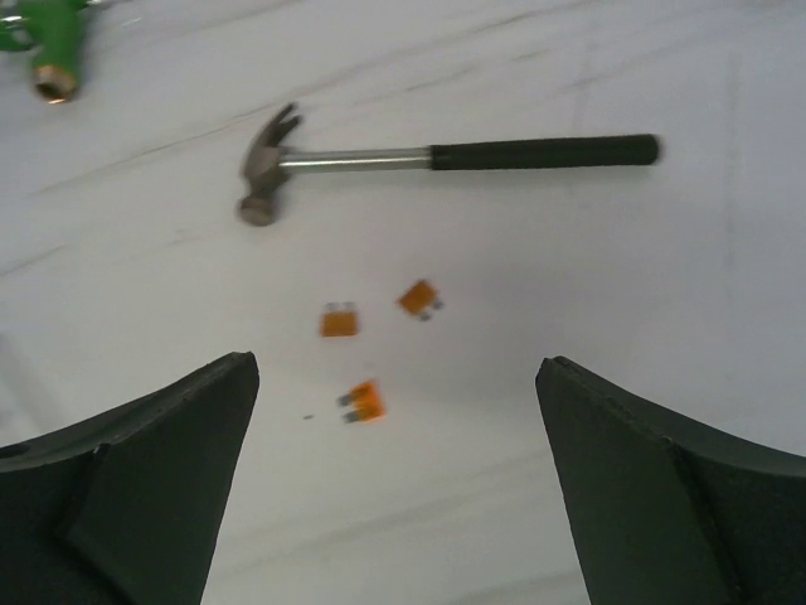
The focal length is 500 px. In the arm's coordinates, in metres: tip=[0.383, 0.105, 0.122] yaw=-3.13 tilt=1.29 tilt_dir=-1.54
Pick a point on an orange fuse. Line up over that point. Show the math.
Orange fuse: pixel (421, 301)
Going straight down, the gripper lands at: (409, 427)
Offset right in the image ≈ 0.008 m
Offset up in the image ≈ 0.067 m
Image right, in the arm's axes = (cos(yaw), sin(yaw)) = (cos(-3.13), sin(-3.13)) = (-1.000, -0.012)
Image up, in the arm's axes = (-sin(yaw), cos(yaw)) = (0.012, -1.000)
Move = offset right × image right + offset up × image up = 0.008 × (-1.000, -0.012) + 0.067 × (0.012, -1.000) = (-0.007, -0.067) m
Target = tip + move = (0.383, 0.105) + (-0.007, -0.067) = (0.376, 0.038) m
Distance to move = √((-0.007)² + (-0.067)²) = 0.067 m
Lined up before the move (within 0.02 m)? 0.067 ≥ 0.02, so no
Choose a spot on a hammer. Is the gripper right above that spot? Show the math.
Hammer: pixel (270, 164)
Going straight down, the gripper lands at: (409, 427)
Offset right in the image ≈ -0.079 m
Offset up in the image ≈ 0.148 m
Image right, in the arm's axes = (cos(yaw), sin(yaw)) = (cos(-3.13), sin(-3.13)) = (-1.000, -0.012)
Image up, in the arm's axes = (-sin(yaw), cos(yaw)) = (0.012, -1.000)
Move = offset right × image right + offset up × image up = -0.079 × (-1.000, -0.012) + 0.148 × (0.012, -1.000) = (0.081, -0.147) m
Target = tip + move = (0.383, 0.105) + (0.081, -0.147) = (0.464, -0.042) m
Distance to move = √(0.081² + (-0.147)²) = 0.168 m
Lined up (within 0.02 m)? 0.168 ≥ 0.02, so no
